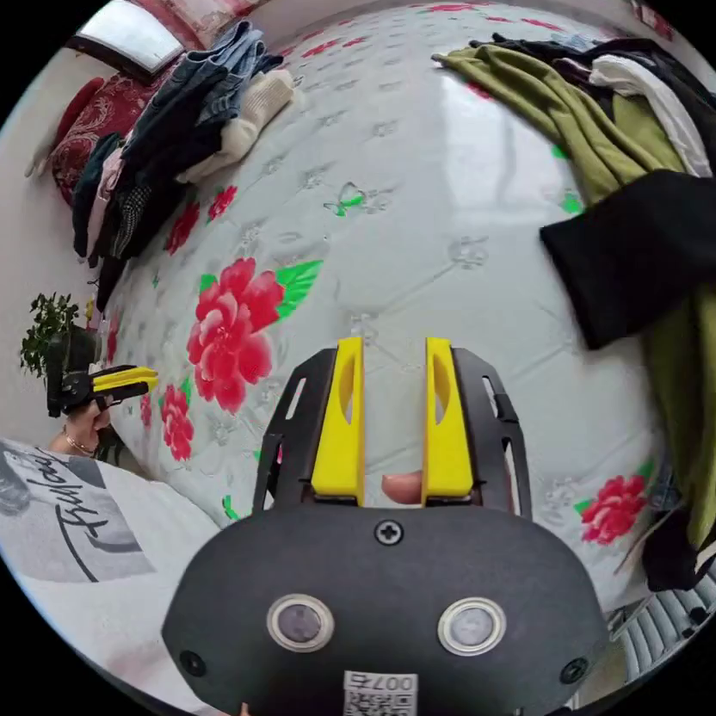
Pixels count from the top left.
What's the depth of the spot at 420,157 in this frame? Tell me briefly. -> Around 0.197 m.
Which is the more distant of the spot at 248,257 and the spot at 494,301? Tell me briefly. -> That would be the spot at 248,257.
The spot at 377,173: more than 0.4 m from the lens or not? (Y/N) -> N
